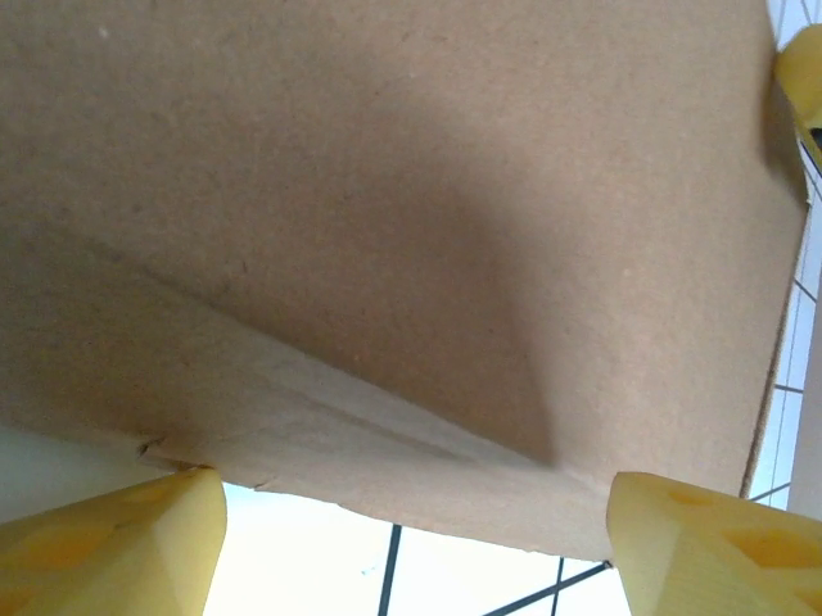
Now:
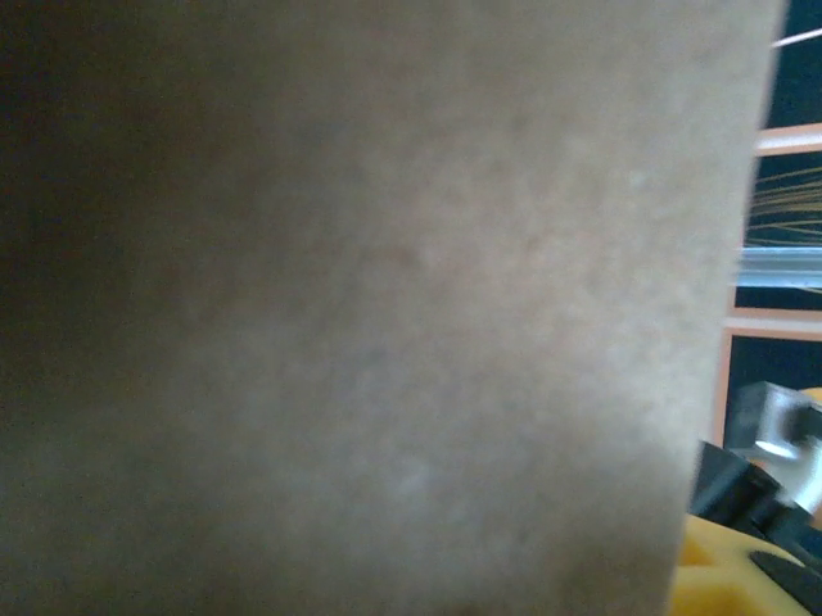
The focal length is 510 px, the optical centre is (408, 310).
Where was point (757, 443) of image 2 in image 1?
out of view
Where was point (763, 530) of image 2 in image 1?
out of view
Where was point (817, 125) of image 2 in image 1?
out of view
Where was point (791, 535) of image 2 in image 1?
out of view
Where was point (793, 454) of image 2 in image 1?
out of view
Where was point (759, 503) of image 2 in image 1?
out of view
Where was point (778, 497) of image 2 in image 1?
out of view
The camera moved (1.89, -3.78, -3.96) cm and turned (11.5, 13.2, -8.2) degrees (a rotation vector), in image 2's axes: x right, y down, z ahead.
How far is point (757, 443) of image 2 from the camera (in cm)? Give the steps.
Match in image 1: out of view, so can't triangulate
Depth ≈ 29.3 cm
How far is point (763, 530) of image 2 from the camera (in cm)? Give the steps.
Match in image 1: out of view, so can't triangulate
Depth ≈ 24.5 cm
